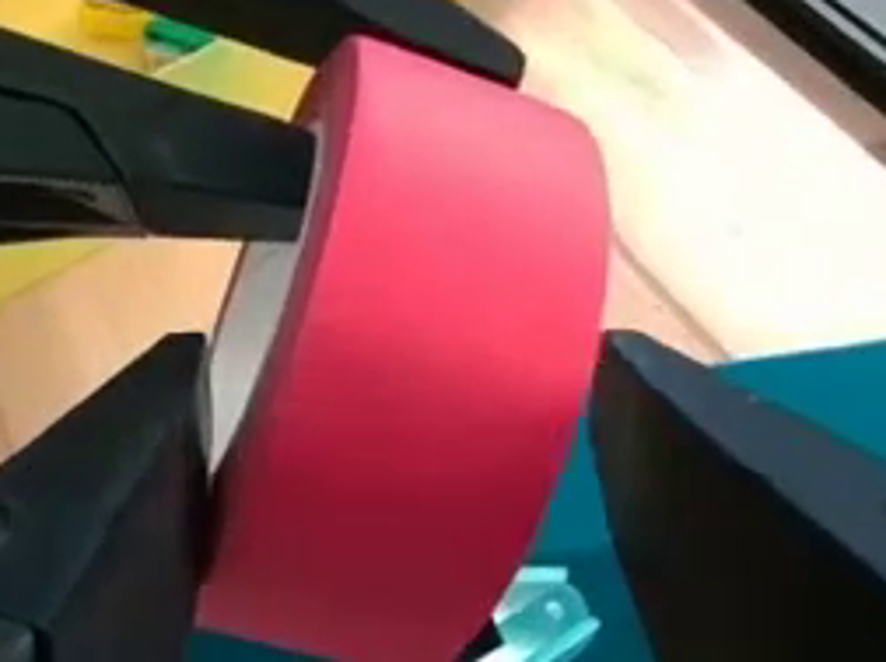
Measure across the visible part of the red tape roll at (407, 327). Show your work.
True size ≈ 5.5 cm
Opposite edges: (305, 651), (493, 86)
Size in pixels = √((493 - 305)² + (651 - 86)²) = 595 px
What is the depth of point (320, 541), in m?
0.10
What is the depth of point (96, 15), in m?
0.46
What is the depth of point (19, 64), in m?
0.10
